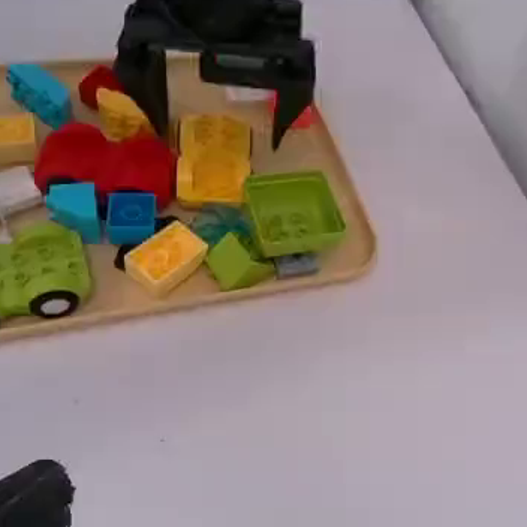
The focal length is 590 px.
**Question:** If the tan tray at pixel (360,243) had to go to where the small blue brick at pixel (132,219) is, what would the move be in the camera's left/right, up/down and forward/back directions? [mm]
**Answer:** 163 millimetres to the left, 14 millimetres up, 58 millimetres back.

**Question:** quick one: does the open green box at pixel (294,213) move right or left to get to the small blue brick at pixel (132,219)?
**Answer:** Left.

